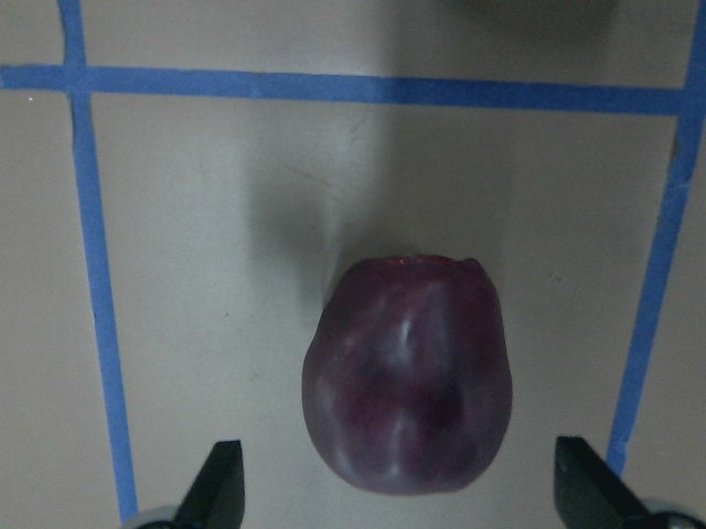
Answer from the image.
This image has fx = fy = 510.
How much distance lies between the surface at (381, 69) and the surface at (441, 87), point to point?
2.4 cm.

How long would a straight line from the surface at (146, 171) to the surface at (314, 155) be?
7.0 cm.

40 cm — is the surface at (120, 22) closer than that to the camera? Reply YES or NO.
YES.

